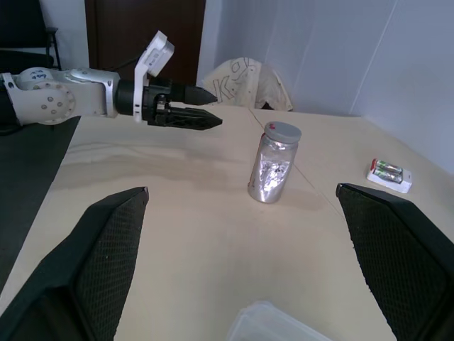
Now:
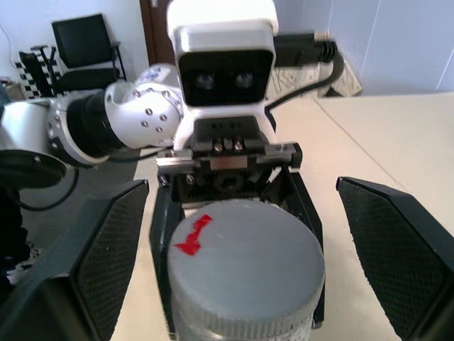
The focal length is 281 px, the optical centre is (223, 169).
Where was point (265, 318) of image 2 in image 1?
moved
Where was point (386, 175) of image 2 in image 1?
[301, 178]
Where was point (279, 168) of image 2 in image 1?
moved
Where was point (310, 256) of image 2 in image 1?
moved
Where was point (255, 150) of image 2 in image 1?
moved
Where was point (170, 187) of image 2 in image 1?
moved
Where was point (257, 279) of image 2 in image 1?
moved
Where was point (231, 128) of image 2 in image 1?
moved
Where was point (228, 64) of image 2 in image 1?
moved
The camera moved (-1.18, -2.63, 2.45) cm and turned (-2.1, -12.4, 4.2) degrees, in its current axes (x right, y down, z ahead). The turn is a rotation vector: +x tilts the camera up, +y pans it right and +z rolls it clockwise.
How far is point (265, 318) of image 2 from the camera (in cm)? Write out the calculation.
Match in image 1: it moved, so can't triangulate
Depth by eye ≈ 6.4 cm
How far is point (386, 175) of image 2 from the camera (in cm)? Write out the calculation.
Match in image 1: (301, 178)
Lens distortion: small
Without the rotation = (301, 178) rotated by (2.1, 12.4, -4.2) degrees = (372, 159)
Disparity in y = 159 − 175 = -16 px
Pixels from centre = 159 − 169 = -10 px
Depth = (focal length × move down − pixels from centre × move ahead) ÷ disparity = (281 × (-2.63) − (-10) × 2.45) ÷ (-16) = (-739.03 − (-24.5)) ÷ (-16) = -714.53 ÷ (-16) = 44.7 cm
